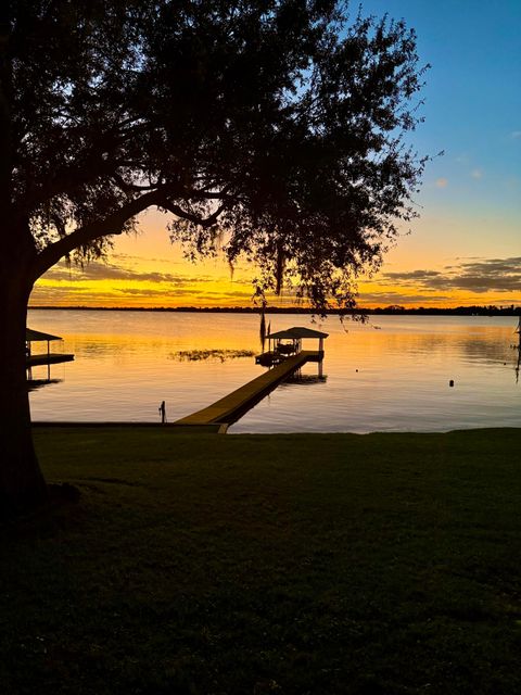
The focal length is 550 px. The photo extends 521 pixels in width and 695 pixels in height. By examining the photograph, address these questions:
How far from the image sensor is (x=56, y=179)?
916 cm

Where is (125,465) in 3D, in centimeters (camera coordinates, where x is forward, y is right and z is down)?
(1333, -327, 285)

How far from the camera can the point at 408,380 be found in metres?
54.3

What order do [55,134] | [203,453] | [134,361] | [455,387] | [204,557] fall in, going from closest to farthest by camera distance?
[204,557], [55,134], [203,453], [455,387], [134,361]

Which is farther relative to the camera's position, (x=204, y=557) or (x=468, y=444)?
(x=468, y=444)

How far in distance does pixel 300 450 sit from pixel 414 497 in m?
5.59

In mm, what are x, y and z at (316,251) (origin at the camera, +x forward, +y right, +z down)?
(10266, 1042, -1791)

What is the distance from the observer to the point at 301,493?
10.7m

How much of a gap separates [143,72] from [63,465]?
9.32m

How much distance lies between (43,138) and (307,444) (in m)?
11.4

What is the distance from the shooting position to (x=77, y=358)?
71.2m

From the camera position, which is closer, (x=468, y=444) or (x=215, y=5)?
(x=215, y=5)

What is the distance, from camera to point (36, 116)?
934 cm

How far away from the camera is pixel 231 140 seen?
29.3ft

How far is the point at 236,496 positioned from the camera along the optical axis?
33.9 ft

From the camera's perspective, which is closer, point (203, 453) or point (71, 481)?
point (71, 481)

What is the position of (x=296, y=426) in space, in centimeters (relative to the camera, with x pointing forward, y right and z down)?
(2953, 195, 422)

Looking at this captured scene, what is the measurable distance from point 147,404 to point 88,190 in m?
27.5

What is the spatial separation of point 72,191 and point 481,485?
1036 centimetres

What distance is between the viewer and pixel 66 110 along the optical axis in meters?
9.54

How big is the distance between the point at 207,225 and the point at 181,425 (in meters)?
14.3

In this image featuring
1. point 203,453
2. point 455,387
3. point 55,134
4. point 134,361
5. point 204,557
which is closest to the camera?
point 204,557

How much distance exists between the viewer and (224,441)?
1758 cm
